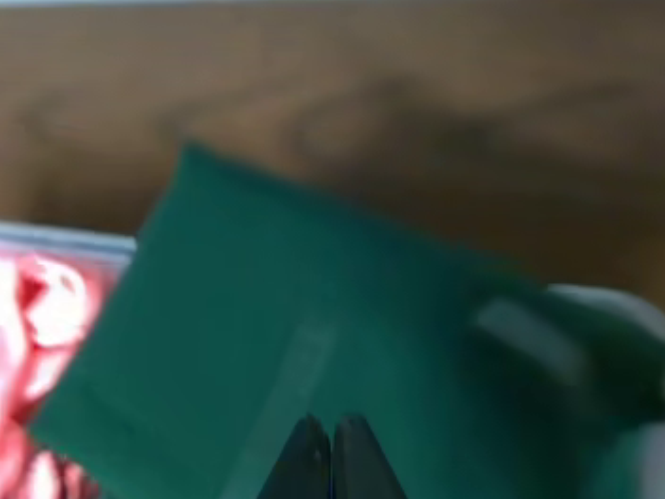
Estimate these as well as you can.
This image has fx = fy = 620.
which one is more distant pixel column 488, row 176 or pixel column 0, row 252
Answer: pixel column 488, row 176
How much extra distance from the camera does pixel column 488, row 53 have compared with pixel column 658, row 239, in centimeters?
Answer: ~5.0 centimetres
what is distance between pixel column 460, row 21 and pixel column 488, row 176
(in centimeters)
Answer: ~10.8 centimetres
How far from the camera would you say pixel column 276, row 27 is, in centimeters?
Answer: ~42.0 centimetres
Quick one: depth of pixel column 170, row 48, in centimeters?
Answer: ~43.4 centimetres
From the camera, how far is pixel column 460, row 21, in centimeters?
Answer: ~39.1 centimetres
